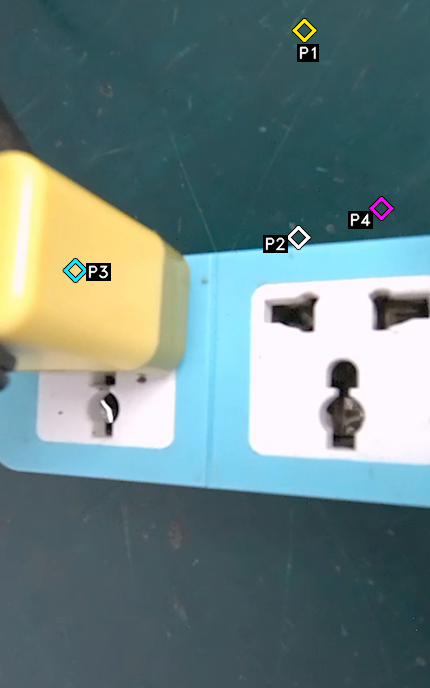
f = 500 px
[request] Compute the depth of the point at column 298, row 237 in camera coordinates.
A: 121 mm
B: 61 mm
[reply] A
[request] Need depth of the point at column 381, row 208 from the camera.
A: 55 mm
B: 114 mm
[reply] B
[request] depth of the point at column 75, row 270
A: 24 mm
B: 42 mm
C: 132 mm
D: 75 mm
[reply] D
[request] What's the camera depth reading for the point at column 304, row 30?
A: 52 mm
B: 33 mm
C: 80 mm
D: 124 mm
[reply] D
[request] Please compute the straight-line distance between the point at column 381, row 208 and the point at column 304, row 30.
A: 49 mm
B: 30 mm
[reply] A
